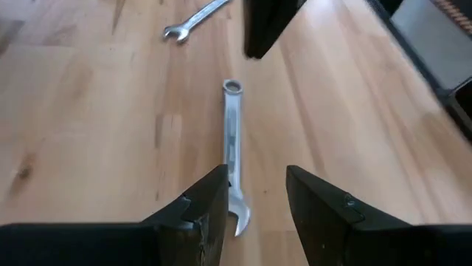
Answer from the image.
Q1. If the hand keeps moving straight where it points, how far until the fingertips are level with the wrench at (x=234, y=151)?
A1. The wrench at (x=234, y=151) is 4.7 cm ahead.

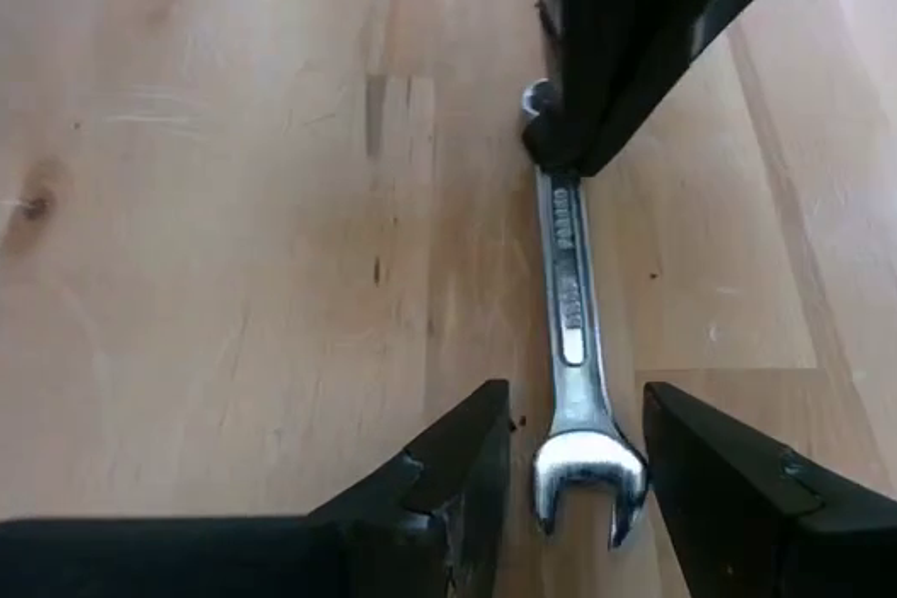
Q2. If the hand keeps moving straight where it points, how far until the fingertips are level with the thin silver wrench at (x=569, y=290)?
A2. The thin silver wrench at (x=569, y=290) is 1.9 cm ahead.

